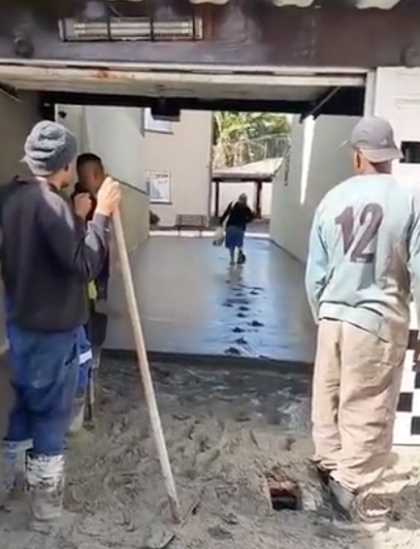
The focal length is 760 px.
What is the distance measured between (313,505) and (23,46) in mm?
2670

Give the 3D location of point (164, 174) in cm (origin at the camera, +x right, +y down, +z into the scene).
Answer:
(-153, -336, 2540)

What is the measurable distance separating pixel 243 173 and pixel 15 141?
24.4 m

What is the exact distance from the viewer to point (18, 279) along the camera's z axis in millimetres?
2918

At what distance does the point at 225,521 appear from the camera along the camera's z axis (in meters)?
3.13

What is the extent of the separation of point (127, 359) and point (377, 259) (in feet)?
10.9

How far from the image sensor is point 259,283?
38.1 feet

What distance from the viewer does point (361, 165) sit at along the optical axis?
10.4ft

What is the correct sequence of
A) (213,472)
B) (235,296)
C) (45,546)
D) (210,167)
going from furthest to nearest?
(210,167) → (235,296) → (213,472) → (45,546)

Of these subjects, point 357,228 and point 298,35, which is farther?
point 298,35

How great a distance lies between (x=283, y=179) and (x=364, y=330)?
17105 mm

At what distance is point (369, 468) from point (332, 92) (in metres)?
2.95

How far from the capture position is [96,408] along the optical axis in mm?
4581

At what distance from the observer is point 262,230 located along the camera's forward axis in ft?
89.5

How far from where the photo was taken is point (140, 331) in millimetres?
3074

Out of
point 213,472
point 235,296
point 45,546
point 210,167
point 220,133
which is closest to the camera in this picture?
point 45,546

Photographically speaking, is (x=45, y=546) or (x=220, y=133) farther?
(x=220, y=133)

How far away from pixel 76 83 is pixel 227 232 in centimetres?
964

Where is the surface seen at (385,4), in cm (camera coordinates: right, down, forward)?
(87, -133, 374)

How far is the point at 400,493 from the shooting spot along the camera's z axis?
11.4 ft

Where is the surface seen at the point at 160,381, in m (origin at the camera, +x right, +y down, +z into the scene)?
(-0.35, 0.76, 5.38)

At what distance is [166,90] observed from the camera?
5.64 meters

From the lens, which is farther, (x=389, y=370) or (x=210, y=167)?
(x=210, y=167)
